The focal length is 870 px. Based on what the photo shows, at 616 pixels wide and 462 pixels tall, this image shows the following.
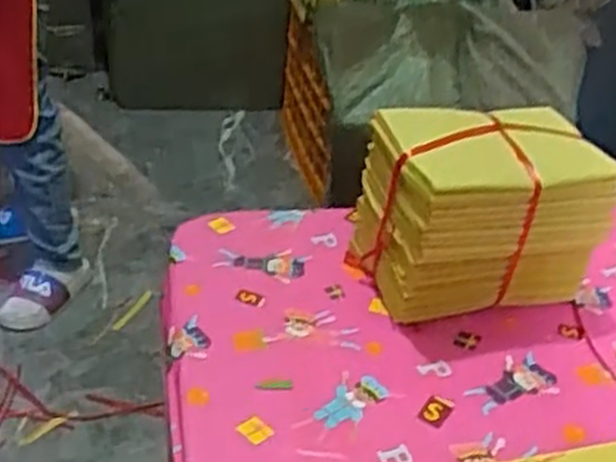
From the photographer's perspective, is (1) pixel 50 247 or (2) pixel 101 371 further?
(1) pixel 50 247

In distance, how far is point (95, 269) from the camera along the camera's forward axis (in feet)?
6.117

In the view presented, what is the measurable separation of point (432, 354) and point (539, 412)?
8.7 centimetres

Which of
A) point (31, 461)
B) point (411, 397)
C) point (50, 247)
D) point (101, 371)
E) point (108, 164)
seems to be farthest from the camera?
point (108, 164)

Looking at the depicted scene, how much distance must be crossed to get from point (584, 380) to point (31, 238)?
4.765 feet

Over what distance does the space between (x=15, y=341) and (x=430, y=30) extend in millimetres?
1195

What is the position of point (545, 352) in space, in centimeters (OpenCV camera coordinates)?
(18.1, 9.2, 66.3)

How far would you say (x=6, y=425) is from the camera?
5.027 feet

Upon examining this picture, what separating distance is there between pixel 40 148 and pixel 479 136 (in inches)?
47.17

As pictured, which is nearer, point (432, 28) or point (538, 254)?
point (538, 254)

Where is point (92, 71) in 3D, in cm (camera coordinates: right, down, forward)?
(-67.6, -50.0, 273.4)

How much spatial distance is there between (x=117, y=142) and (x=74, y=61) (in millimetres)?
495

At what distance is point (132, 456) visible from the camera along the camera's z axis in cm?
148.1

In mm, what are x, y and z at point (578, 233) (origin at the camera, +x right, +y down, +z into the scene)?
(206, 2, 666)

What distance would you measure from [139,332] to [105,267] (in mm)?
187

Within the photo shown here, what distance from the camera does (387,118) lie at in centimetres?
68.6

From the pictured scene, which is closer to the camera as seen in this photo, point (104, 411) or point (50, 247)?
point (104, 411)

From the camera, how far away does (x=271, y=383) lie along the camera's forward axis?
0.617m

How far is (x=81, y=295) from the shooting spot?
1.821 meters

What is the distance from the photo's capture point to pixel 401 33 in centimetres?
89.6

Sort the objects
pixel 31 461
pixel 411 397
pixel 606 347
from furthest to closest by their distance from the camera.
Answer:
pixel 31 461, pixel 606 347, pixel 411 397

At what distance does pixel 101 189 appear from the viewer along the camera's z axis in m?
2.191

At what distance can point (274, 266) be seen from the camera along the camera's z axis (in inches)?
28.47
